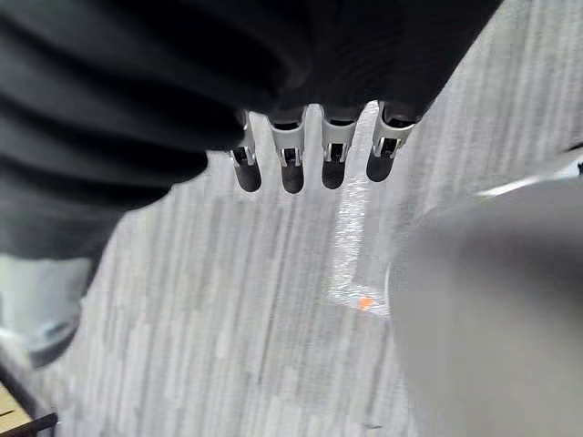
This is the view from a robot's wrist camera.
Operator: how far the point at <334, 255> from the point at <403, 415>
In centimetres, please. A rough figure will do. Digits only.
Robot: 34
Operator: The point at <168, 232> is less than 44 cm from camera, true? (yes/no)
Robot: No.
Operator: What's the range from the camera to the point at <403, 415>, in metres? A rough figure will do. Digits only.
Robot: 0.54
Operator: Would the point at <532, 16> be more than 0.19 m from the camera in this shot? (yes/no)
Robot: Yes.
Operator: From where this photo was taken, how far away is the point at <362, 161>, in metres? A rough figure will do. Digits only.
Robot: 0.58
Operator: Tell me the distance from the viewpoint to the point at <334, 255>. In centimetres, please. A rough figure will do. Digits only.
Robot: 60
